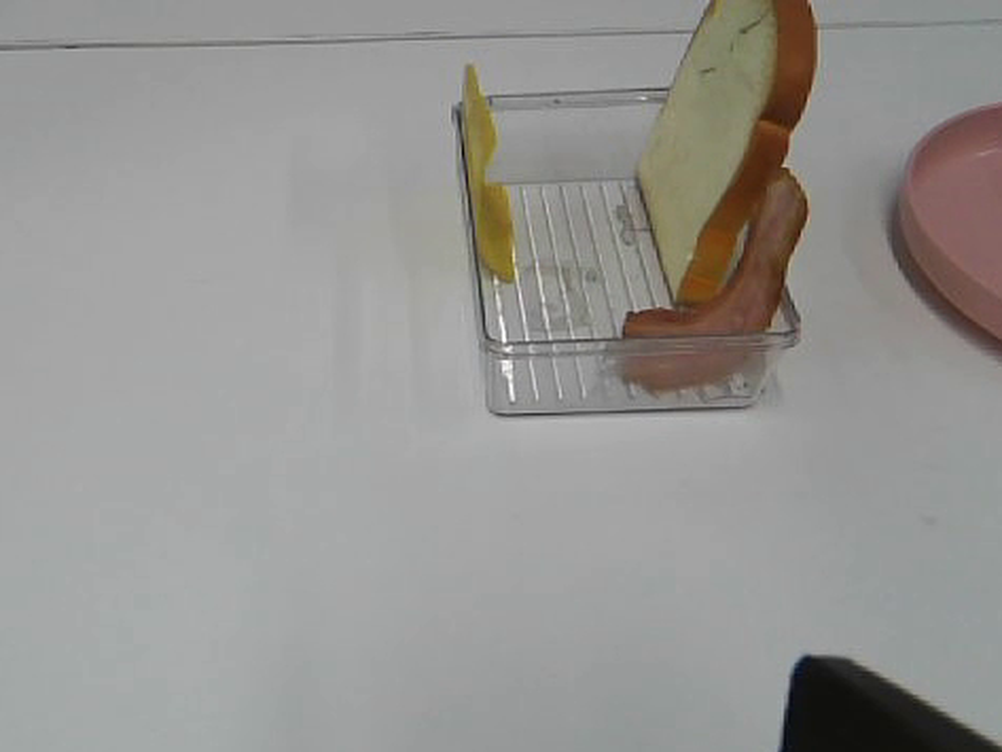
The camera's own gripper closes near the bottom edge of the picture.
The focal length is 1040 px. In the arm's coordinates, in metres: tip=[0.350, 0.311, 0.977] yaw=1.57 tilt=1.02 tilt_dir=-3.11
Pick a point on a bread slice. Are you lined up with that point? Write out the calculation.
Bread slice: pixel (717, 147)
Going straight down, the gripper lands: below the picture
Error right in the picture ≈ 0.156 m
Error up in the picture ≈ 0.359 m
Picture right, in the arm's axes = (cos(yaw), sin(yaw)) = (cos(1.57), sin(1.57)) = (0.001, 1.000)
Picture up, in the arm's axes = (-sin(yaw), cos(yaw)) = (-1.000, 0.001)
Move = error right · picture right + error up · picture up = 0.156 · (0.001, 1.000) + 0.359 · (-1.000, 0.001) = (-0.359, 0.156) m
Goal = tip + move = (0.350, 0.311) + (-0.359, 0.156) = (-0.009, 0.467) m
Length of the move = √((-0.359)² + 0.156²) = 0.391 m
Lined up (within 0.02 m)? 0.391 ≥ 0.02, so no
